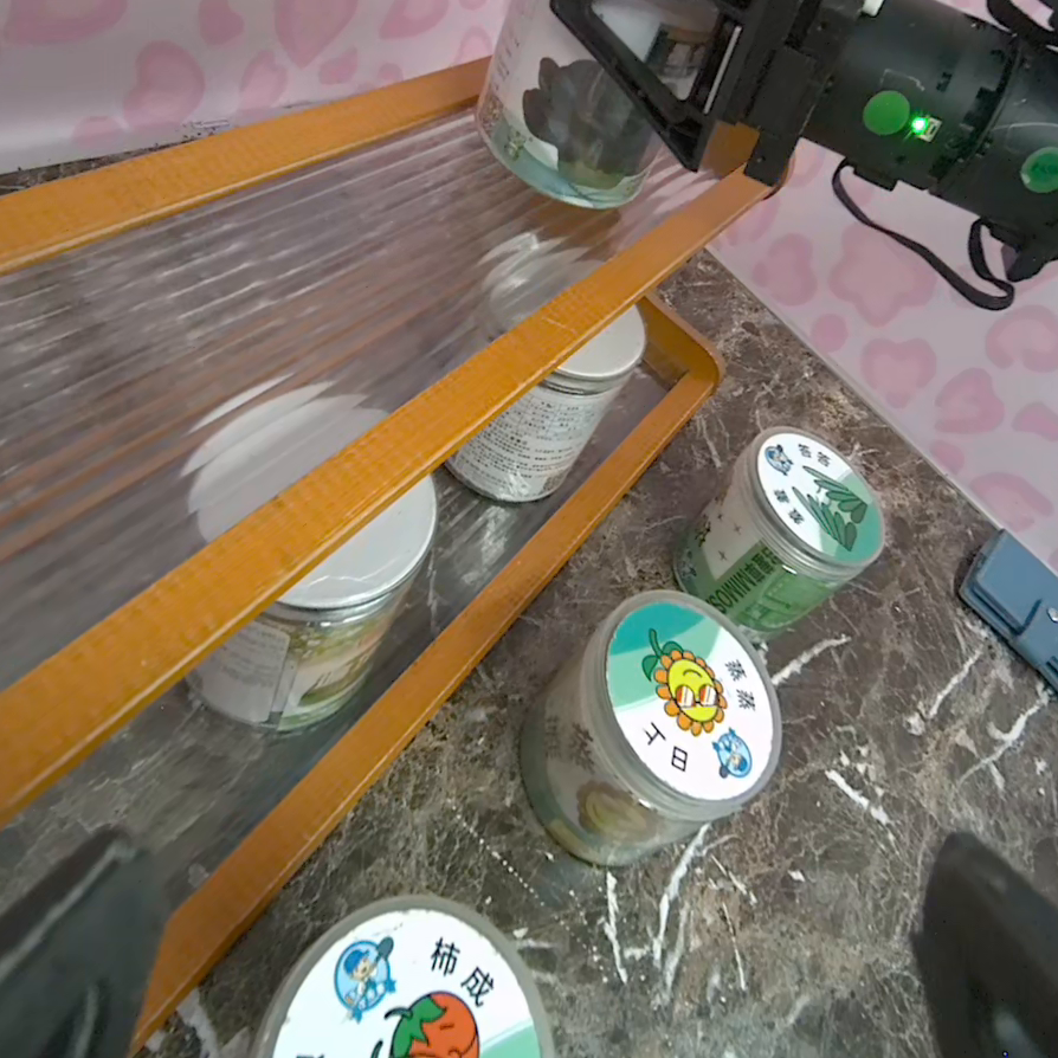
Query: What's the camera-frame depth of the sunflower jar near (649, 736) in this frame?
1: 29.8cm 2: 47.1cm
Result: 1: 29.8cm
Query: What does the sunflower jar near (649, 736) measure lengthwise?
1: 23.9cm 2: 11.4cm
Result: 2: 11.4cm
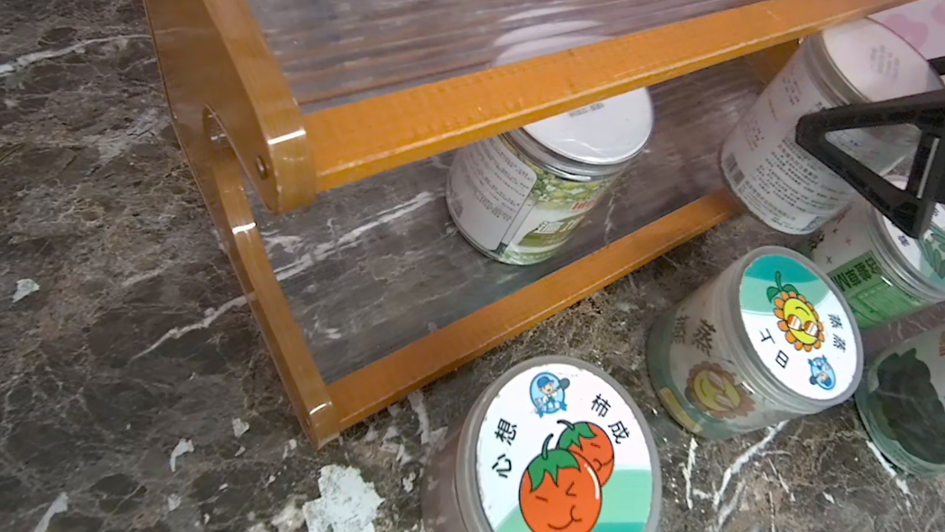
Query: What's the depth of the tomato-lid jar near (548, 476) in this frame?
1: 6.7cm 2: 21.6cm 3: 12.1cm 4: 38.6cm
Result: 2: 21.6cm
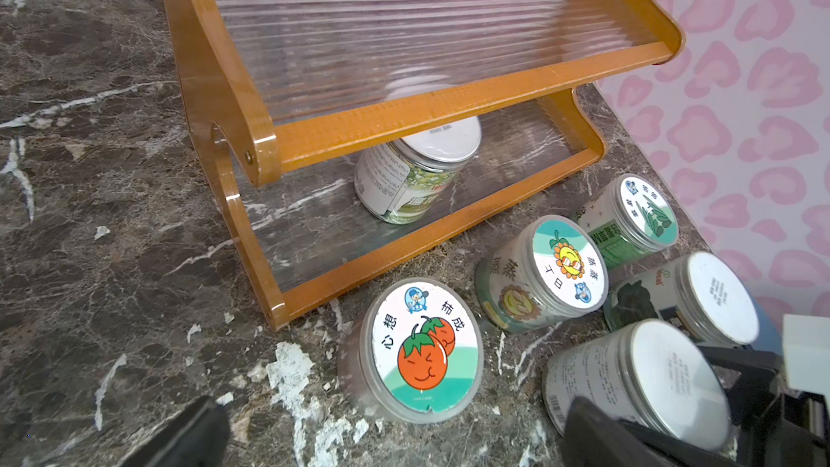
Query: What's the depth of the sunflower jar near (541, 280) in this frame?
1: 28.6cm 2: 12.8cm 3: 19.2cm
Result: 1: 28.6cm
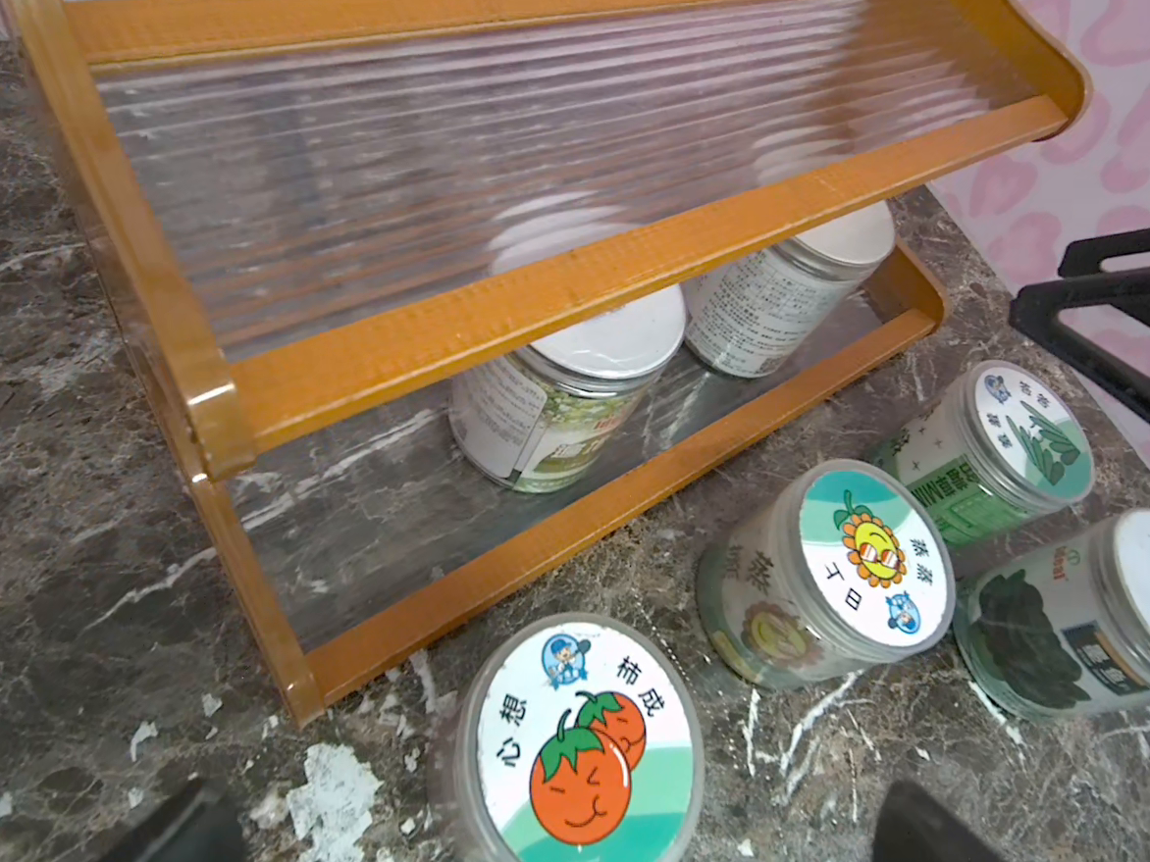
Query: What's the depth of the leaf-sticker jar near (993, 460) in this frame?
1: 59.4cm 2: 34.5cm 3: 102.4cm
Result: 2: 34.5cm
